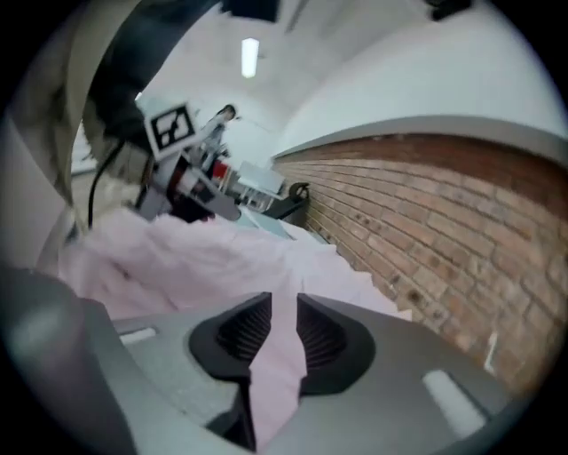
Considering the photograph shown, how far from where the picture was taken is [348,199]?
0.699 meters

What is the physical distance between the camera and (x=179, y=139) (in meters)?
0.120

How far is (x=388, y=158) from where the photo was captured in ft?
1.698

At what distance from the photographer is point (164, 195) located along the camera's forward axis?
143 millimetres

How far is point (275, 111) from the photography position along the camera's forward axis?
2.994 metres

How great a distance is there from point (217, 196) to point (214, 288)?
144 mm

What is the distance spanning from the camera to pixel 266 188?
1.746 meters

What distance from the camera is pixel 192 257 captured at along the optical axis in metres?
0.229

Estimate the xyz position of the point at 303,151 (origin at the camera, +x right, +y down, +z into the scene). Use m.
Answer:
(0.240, -0.997, 1.621)

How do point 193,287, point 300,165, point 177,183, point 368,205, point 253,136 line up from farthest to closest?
point 253,136
point 300,165
point 368,205
point 193,287
point 177,183

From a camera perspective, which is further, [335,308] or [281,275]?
[281,275]

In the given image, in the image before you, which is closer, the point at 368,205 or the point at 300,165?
the point at 368,205

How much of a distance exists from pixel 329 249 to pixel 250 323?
51.3cm

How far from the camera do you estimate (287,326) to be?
17.8cm

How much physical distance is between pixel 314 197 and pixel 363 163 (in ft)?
1.457

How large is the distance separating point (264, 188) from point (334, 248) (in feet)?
4.652

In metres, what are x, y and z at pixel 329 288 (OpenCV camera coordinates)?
(0.114, 0.159, 0.320)
